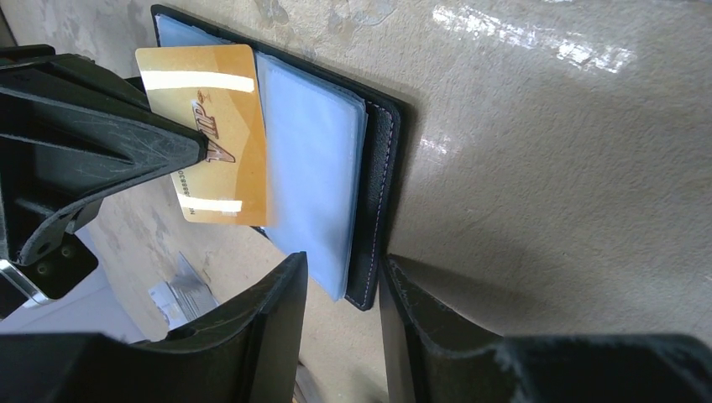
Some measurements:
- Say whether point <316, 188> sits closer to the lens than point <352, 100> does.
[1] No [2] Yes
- [1] No
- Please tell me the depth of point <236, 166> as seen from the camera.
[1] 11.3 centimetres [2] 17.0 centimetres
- [2] 17.0 centimetres
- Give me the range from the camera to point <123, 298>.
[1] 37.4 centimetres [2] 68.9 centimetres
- [2] 68.9 centimetres
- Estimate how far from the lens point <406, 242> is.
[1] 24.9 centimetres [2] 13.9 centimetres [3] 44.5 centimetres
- [2] 13.9 centimetres
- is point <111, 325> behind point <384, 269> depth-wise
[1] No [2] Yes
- [2] Yes
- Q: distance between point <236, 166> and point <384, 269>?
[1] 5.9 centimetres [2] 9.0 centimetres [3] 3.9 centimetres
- [2] 9.0 centimetres
